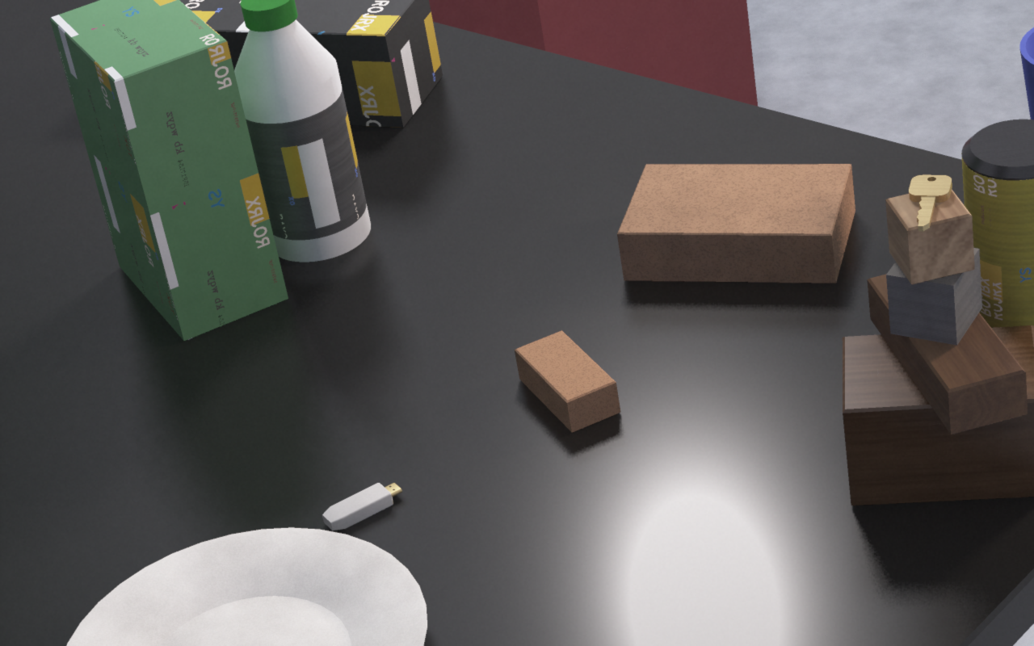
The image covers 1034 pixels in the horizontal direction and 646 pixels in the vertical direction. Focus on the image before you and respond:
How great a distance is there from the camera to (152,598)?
113.0cm

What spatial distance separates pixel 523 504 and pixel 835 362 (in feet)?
0.607

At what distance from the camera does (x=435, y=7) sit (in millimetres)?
2903

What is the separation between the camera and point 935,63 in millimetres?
3359

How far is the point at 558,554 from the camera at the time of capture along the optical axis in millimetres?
1131

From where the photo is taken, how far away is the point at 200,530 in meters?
1.190

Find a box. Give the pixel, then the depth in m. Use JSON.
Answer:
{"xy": [567, 381], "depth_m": 1.215}

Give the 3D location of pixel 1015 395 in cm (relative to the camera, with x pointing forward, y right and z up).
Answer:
(106.5, 22.2, -3.2)

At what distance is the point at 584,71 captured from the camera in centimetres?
154.5

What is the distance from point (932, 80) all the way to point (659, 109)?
190.7cm

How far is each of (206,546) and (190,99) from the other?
0.855ft

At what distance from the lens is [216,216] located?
131.6 centimetres

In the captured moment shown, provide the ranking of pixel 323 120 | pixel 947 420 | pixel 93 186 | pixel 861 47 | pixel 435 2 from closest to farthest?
pixel 947 420, pixel 323 120, pixel 93 186, pixel 435 2, pixel 861 47

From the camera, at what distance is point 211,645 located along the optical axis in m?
1.106

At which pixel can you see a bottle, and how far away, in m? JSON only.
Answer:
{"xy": [300, 136], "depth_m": 1.349}

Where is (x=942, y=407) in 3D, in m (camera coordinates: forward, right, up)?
(1.071, 0.191, -0.038)

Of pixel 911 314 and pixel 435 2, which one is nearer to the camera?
pixel 911 314

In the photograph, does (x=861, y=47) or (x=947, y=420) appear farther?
(x=861, y=47)

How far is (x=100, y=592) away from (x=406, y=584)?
0.161 m
